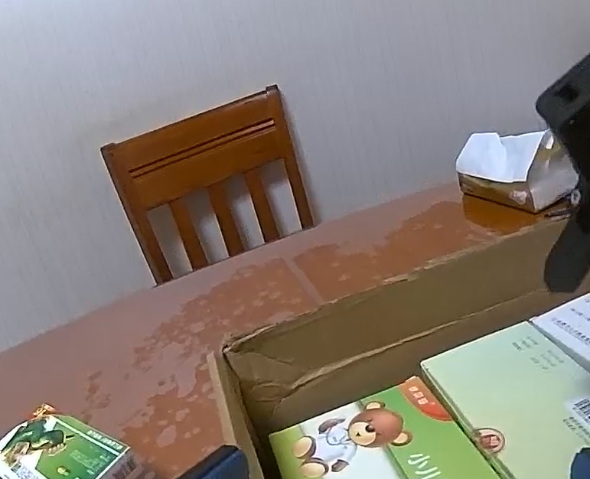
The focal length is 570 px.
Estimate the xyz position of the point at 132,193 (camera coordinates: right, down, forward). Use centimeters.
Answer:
(-32.4, -9.7, 110.4)

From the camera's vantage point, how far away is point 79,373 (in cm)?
53.0

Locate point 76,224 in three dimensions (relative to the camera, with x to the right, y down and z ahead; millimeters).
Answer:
(-470, -43, 1163)

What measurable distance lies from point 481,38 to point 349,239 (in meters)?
0.833

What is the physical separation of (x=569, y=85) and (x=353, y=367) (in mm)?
195

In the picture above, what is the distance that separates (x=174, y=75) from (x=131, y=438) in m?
0.872

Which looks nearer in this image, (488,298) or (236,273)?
(488,298)

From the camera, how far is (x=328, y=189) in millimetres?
1266

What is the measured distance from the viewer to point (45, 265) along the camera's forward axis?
117.2cm

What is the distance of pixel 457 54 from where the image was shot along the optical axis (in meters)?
1.229

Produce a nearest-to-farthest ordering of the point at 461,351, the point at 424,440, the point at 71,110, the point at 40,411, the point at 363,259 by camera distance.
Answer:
the point at 424,440
the point at 461,351
the point at 40,411
the point at 363,259
the point at 71,110

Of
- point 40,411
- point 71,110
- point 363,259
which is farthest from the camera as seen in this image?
point 71,110

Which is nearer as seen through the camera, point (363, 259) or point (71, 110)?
point (363, 259)

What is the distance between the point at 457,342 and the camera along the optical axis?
12.18 inches

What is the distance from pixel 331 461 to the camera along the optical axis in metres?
0.256

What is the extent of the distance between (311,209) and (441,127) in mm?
354

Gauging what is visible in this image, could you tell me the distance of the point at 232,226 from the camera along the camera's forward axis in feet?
3.968

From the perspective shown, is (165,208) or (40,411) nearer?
(40,411)

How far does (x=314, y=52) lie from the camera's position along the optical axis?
1.169m

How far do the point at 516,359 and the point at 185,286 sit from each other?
17.61 inches

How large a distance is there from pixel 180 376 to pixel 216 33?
2.762 ft

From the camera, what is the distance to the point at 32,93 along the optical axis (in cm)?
106.9

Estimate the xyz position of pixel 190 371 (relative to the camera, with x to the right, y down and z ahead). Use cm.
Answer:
(-9.2, 11.0, 47.5)
